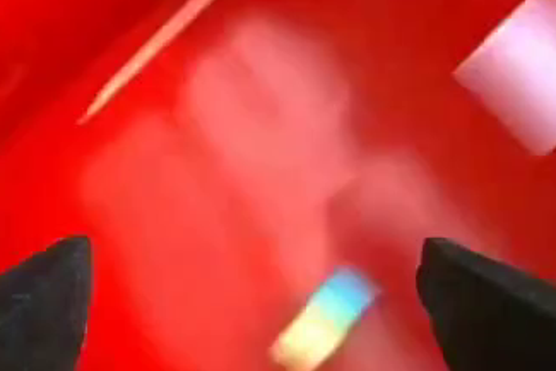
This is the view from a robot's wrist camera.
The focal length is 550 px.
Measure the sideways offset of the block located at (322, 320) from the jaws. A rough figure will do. Right by 7 centimetres
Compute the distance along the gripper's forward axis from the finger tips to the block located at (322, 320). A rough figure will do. 24 centimetres
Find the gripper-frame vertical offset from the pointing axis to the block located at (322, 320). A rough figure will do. Down by 19 centimetres
